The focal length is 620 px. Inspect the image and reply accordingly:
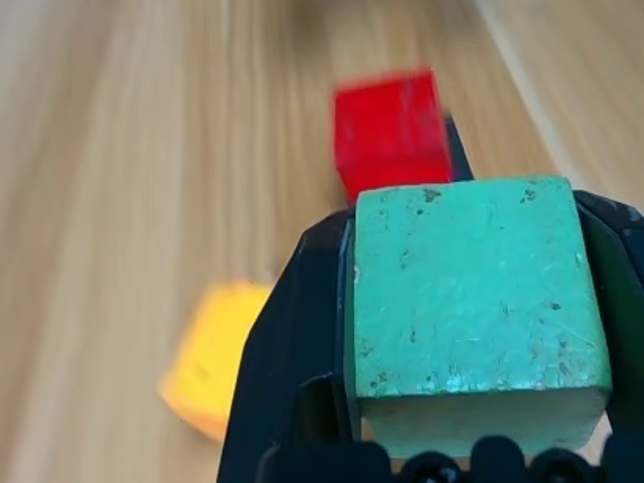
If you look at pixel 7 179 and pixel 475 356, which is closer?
pixel 475 356

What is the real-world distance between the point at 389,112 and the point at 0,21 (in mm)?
375

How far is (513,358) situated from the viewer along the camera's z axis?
94 mm

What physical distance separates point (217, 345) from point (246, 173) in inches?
4.63

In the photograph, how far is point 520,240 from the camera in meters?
0.10

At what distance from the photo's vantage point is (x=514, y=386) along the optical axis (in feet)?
0.30

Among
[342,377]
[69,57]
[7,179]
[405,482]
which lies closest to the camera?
[405,482]

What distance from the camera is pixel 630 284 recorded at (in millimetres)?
87

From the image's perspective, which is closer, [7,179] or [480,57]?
[480,57]

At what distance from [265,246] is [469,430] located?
0.545 ft

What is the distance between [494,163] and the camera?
24.8 centimetres

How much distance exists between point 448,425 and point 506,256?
30 mm

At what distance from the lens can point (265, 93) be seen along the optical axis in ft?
1.05

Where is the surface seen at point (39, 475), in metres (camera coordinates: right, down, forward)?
(-0.097, 0.081, 0.229)

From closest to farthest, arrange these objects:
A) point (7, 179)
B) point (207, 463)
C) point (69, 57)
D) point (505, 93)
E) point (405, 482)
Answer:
point (405, 482) → point (207, 463) → point (505, 93) → point (7, 179) → point (69, 57)

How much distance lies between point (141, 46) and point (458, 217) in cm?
32.9

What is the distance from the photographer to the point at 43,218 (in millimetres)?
313

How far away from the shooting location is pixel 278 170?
28.5cm

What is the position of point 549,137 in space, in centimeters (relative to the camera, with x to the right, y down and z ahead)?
(9.5, -4.3, 24.7)

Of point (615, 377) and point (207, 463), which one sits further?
point (207, 463)

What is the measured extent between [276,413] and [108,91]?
12.91 inches

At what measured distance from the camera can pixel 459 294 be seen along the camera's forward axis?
0.10 m

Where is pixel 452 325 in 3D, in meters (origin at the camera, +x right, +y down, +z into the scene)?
(0.021, 0.013, 0.099)
